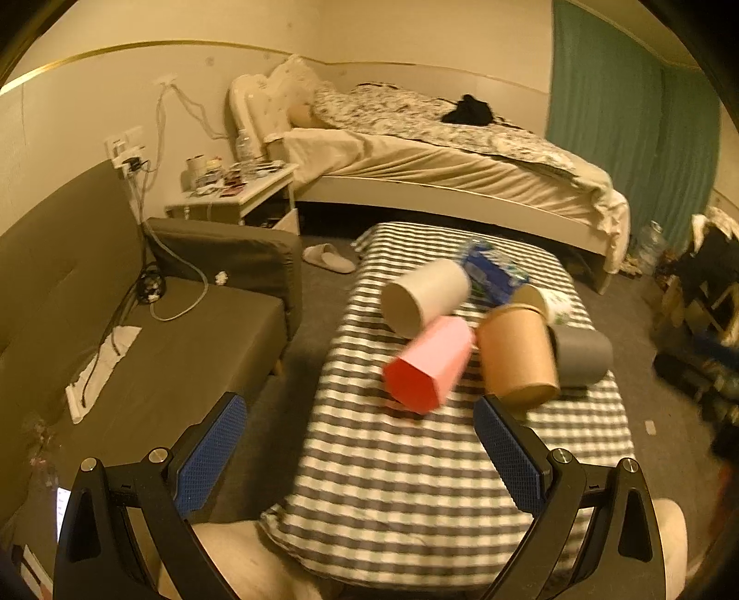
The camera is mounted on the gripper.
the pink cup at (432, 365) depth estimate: 23.5 cm
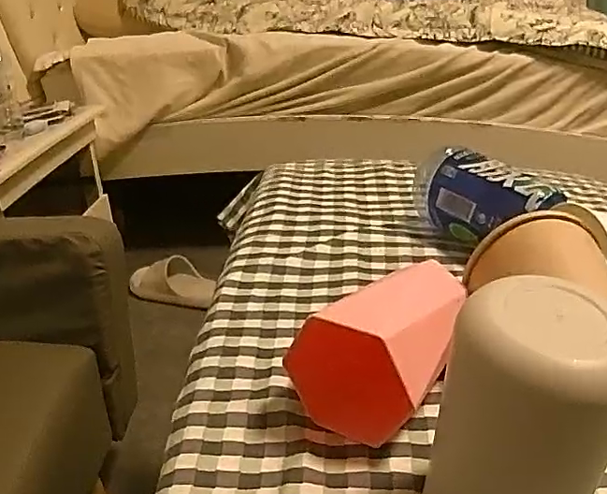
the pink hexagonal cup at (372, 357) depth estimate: 23.6 cm
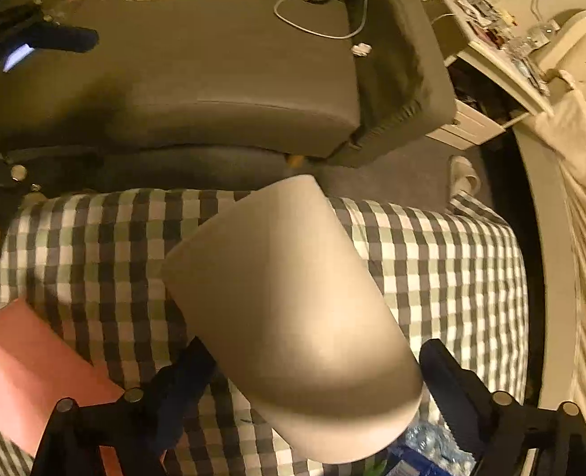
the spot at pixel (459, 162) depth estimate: 90.4 cm
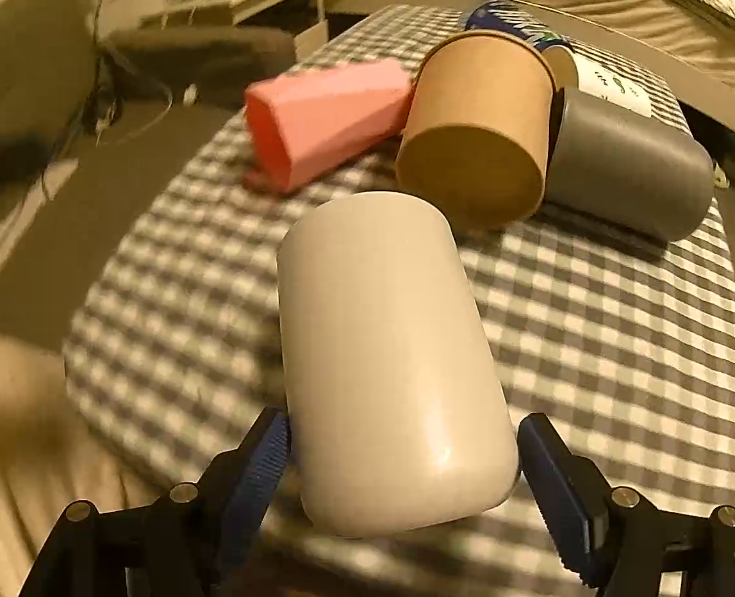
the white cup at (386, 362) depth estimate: 10.1 cm
